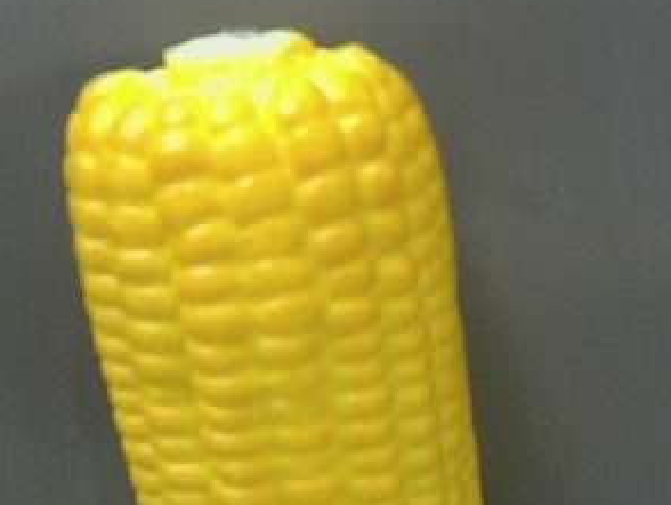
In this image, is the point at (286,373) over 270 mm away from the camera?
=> No.
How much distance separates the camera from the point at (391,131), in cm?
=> About 12.7 cm.
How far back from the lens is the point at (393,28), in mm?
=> About 159 mm.
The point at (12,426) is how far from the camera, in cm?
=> About 18.1 cm.
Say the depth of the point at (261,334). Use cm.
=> About 12.2 cm.
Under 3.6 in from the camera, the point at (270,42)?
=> No.
